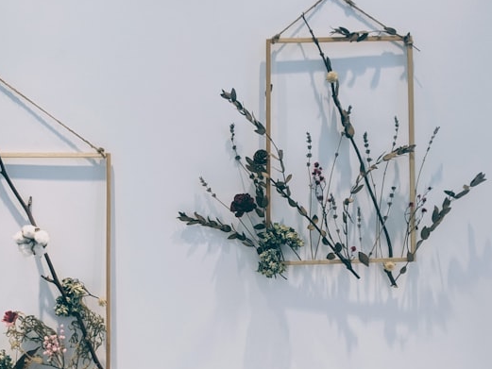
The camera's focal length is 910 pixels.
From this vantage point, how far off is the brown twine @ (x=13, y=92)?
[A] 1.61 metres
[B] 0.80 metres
[A]
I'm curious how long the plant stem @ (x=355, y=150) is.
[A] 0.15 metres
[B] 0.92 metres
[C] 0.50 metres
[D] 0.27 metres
[C]
